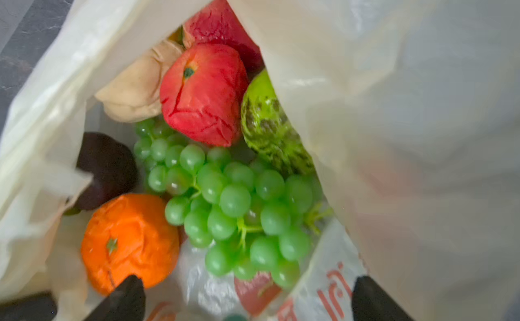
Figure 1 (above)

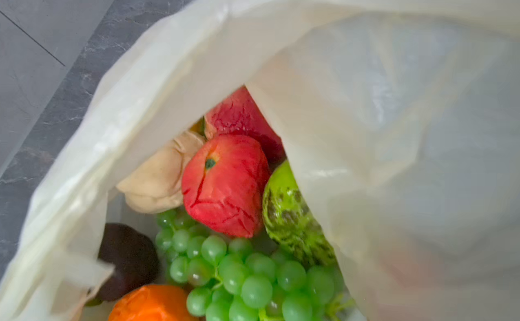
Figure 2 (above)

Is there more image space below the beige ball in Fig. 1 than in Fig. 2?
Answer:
Yes
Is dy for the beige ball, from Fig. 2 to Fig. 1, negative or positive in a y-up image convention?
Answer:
Positive
